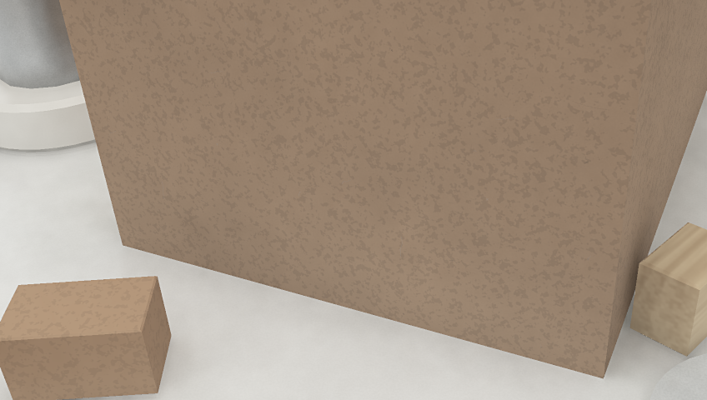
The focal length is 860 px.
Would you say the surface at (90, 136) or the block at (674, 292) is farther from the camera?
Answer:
The surface at (90, 136)
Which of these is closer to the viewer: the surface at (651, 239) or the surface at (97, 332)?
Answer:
The surface at (97, 332)
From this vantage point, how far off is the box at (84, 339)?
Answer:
35.3 centimeters
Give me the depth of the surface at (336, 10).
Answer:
32.8 centimeters
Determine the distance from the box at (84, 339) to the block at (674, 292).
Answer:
24.5 centimeters
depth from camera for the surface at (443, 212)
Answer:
35.5 centimeters
